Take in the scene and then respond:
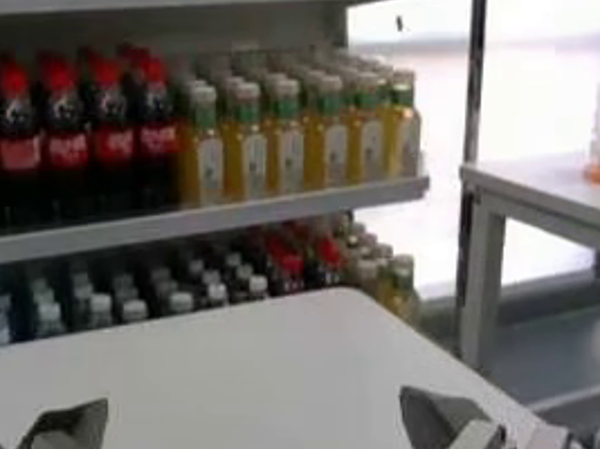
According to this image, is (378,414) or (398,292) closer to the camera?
(378,414)

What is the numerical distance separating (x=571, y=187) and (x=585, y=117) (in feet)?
4.847

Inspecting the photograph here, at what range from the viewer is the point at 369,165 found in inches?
53.02

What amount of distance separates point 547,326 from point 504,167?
1363 mm

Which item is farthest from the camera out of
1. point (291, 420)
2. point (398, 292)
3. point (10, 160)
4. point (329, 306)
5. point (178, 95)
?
point (398, 292)

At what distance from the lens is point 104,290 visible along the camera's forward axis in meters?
1.303

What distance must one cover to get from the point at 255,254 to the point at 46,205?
1.443 feet

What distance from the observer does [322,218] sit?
5.020ft

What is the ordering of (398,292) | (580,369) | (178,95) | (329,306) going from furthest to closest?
(580,369) > (398,292) > (178,95) > (329,306)

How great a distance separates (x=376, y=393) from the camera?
0.540m

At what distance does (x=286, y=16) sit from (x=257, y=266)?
0.564 metres

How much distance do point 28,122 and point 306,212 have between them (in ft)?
1.590

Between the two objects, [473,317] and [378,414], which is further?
[473,317]

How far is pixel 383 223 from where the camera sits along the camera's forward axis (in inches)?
80.67

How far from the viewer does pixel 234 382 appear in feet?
1.813

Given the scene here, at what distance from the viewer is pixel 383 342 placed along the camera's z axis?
0.617m

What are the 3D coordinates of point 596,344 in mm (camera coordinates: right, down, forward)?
(895, 368, 2316)

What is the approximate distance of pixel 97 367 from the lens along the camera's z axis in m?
0.570

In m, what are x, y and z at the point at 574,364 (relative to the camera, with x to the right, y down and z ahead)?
(0.785, 0.407, 2.192)

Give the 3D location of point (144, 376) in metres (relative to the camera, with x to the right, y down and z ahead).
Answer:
(-0.120, 0.116, 0.557)

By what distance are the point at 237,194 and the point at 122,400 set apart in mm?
748

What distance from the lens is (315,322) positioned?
65.2 centimetres

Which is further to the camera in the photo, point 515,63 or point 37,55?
point 515,63
